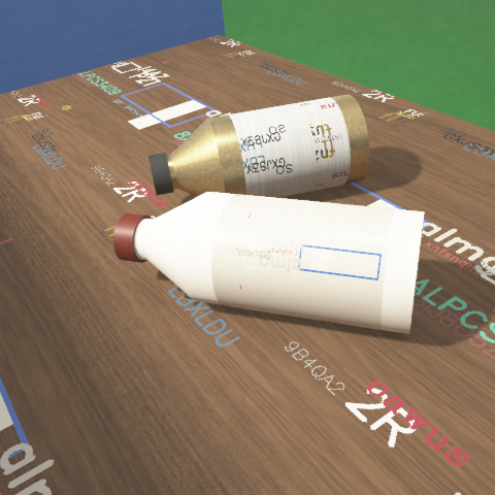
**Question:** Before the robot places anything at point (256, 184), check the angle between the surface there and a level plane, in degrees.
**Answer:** 82

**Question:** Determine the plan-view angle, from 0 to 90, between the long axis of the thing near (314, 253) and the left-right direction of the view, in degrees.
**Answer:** 18

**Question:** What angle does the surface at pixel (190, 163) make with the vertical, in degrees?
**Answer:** 31

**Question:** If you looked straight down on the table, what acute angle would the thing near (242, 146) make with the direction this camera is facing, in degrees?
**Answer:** 81

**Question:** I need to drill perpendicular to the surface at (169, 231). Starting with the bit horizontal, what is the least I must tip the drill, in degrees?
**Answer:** 43

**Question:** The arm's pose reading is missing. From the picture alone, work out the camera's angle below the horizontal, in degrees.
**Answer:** 36

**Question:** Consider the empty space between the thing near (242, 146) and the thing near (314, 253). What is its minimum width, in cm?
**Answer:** 4.0

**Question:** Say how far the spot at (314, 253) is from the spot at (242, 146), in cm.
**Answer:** 13.5

